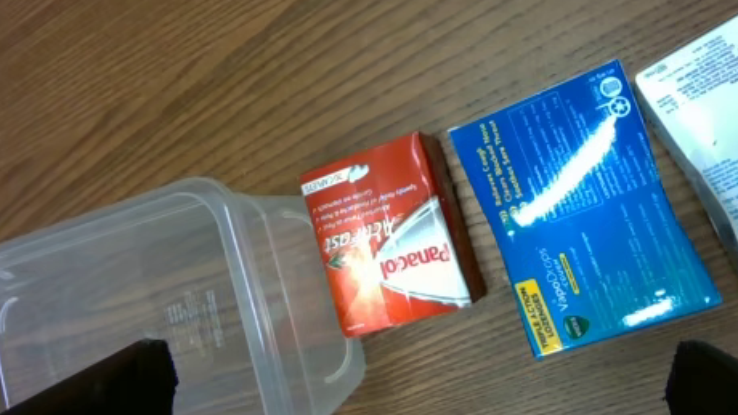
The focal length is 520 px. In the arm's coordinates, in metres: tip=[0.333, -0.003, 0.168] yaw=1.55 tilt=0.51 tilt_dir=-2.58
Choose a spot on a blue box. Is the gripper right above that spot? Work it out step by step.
Blue box: pixel (608, 278)
Spot straight below the gripper: (511, 254)
Error right in the picture ~ 0.041 m
Error up in the picture ~ -0.008 m
Picture right, in the arm's axes = (cos(yaw), sin(yaw)) = (cos(1.55), sin(1.55)) = (0.021, 1.000)
Picture up, in the arm's axes = (-sin(yaw), cos(yaw)) = (-1.000, 0.021)
Move = error right * picture right + error up * picture up = 0.041 * (0.021, 1.000) + (-0.008) * (-1.000, 0.021) = (0.009, 0.041) m
Target = tip + move = (0.333, -0.003) + (0.009, 0.041) = (0.342, 0.038) m
Distance to move = sqrt(0.009**2 + 0.041**2) = 0.042 m
Lined up (within 0.02 m)? 0.042 >= 0.02, so no
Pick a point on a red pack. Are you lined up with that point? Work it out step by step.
Red pack: pixel (403, 269)
Spot straight below the gripper: (511, 254)
Error right in the picture ~ -0.053 m
Error up in the picture ~ -0.011 m
Picture right, in the arm's axes = (cos(yaw), sin(yaw)) = (cos(1.55), sin(1.55)) = (0.021, 1.000)
Picture up, in the arm's axes = (-sin(yaw), cos(yaw)) = (-1.000, 0.021)
Move = error right * picture right + error up * picture up = -0.053 * (0.021, 1.000) + (-0.011) * (-1.000, 0.021) = (0.010, -0.053) m
Target = tip + move = (0.333, -0.003) + (0.010, -0.053) = (0.343, -0.056) m
Distance to move = sqrt(0.010**2 + (-0.053)**2) = 0.054 m
Lined up (within 0.02 m)? 0.054 >= 0.02, so no
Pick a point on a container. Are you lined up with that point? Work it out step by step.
Container: pixel (185, 268)
Spot straight below the gripper: (511, 254)
Error right in the picture ~ -0.210 m
Error up in the picture ~ -0.024 m
Picture right, in the arm's axes = (cos(yaw), sin(yaw)) = (cos(1.55), sin(1.55)) = (0.021, 1.000)
Picture up, in the arm's axes = (-sin(yaw), cos(yaw)) = (-1.000, 0.021)
Move = error right * picture right + error up * picture up = -0.210 * (0.021, 1.000) + (-0.024) * (-1.000, 0.021) = (0.020, -0.211) m
Target = tip + move = (0.333, -0.003) + (0.020, -0.211) = (0.353, -0.214) m
Distance to move = sqrt(0.020**2 + (-0.211)**2) = 0.212 m
Lined up (within 0.02 m)? 0.212 >= 0.02, so no
